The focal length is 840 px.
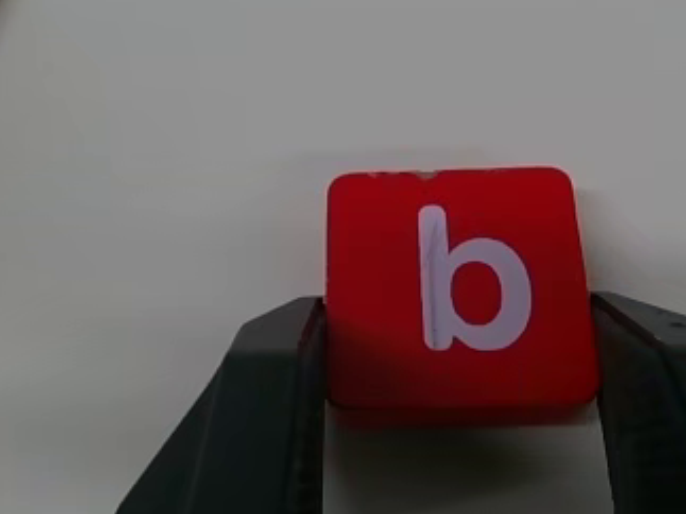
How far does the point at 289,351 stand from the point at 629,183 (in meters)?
0.064

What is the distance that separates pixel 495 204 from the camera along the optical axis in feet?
0.326

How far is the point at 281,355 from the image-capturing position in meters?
0.079

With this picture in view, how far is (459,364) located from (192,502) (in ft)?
0.126

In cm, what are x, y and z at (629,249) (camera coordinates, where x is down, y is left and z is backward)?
(-0.1, -4.0, -11.7)

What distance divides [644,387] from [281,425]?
3.5 cm

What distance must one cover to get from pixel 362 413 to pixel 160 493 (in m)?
0.031

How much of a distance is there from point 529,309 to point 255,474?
0.042 m

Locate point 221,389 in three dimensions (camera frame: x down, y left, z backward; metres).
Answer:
(0.012, 0.011, -0.074)

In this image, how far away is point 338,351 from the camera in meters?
0.095

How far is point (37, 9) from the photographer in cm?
13.1

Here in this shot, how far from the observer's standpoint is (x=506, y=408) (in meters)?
0.092

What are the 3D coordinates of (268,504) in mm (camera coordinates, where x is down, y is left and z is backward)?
(19, 6, -64)

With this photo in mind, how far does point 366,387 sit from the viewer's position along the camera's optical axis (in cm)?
9.4

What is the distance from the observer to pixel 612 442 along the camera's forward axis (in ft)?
0.295

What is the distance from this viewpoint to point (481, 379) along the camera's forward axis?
9.2cm

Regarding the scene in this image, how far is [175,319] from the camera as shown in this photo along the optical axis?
11.5 cm
